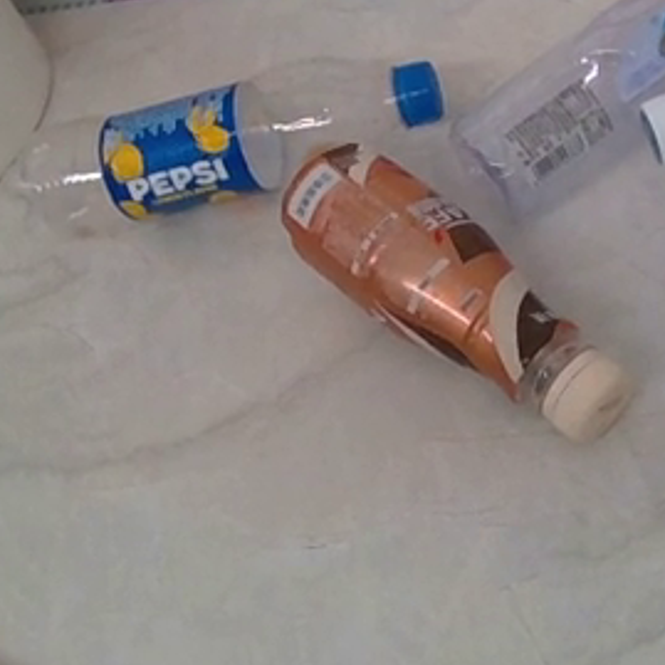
Someone mistakenly called the bigger of these two the smaller one. Which did they call smaller, the blue-labelled bottle @ x=233, y=139 or the white cap @ x=589, y=396?
Options: the white cap | the blue-labelled bottle
the blue-labelled bottle
Moving sideways, through which edge could the white cap @ x=589, y=396 leave the frame after the shorter trip: left or right?
Options: right | left
right
In this photo, which way should my eyes move to go from the brown bottle @ x=369, y=226 to the white cap @ x=589, y=396, left or right?
Options: left | right
right
Keeping the blue-labelled bottle @ x=233, y=139 visible while masking the brown bottle @ x=369, y=226, from which side of the image should a card slide in: left or right?
Options: right | left
right
Would it be wrong to call the white cap @ x=589, y=396 the larger one compared with the brown bottle @ x=369, y=226?
Options: yes | no
yes
